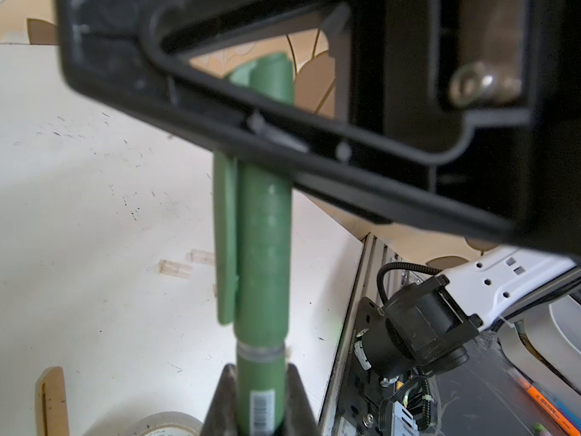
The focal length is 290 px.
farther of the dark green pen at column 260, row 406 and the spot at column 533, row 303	spot at column 533, row 303
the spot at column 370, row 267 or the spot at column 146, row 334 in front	spot at column 146, row 334
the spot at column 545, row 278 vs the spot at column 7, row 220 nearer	spot at column 7, row 220
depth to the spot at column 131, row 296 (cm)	29.3
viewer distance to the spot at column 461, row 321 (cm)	32.5
